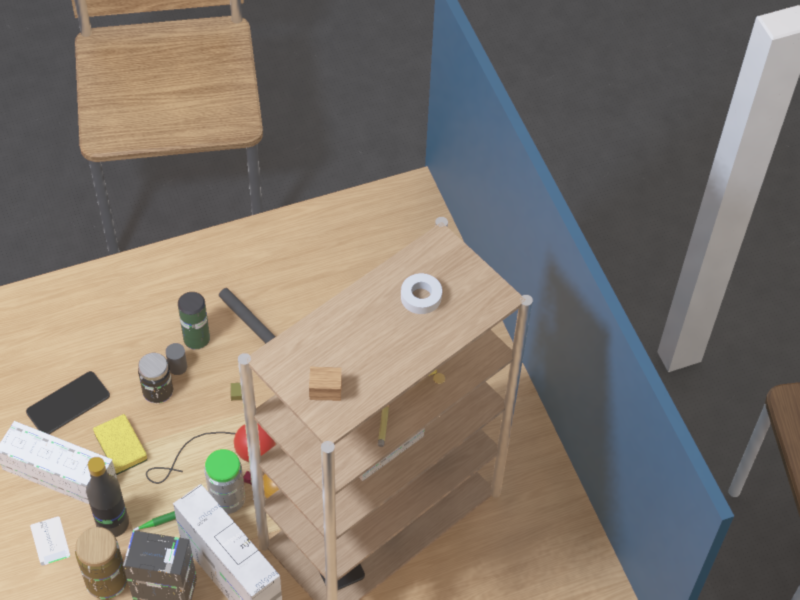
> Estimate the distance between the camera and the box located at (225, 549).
~9.1 feet
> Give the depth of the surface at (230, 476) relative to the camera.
~9.4 feet
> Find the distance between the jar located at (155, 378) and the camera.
~10.0 feet
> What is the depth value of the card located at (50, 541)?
~9.7 feet
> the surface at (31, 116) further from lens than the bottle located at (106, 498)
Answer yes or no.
yes
